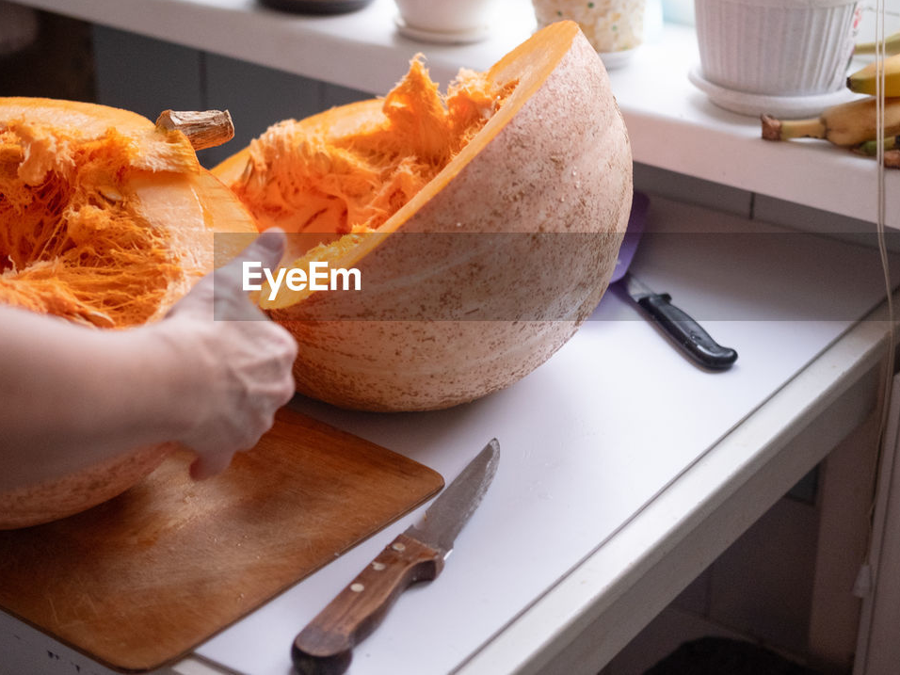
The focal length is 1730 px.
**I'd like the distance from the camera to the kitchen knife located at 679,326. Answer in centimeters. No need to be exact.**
158 centimeters

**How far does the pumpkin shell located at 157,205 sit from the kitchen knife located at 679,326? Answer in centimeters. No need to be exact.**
51 centimeters

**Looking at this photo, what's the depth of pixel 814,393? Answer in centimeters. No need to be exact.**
151 centimeters

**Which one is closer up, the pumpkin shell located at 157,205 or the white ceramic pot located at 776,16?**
The pumpkin shell

